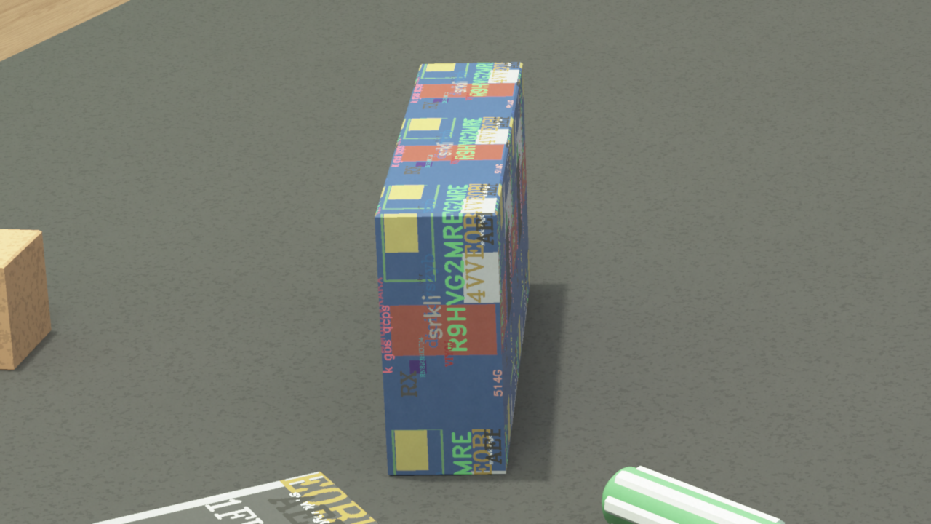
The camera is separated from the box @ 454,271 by 0.852 m.
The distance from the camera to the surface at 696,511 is 0.801 m.
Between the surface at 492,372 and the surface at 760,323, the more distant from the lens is the surface at 760,323.
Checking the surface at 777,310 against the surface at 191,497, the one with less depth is the surface at 191,497.
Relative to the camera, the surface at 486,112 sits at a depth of 0.948 m.
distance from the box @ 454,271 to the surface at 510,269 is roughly 0.068 m
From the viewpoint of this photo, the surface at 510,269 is 0.917 m away.
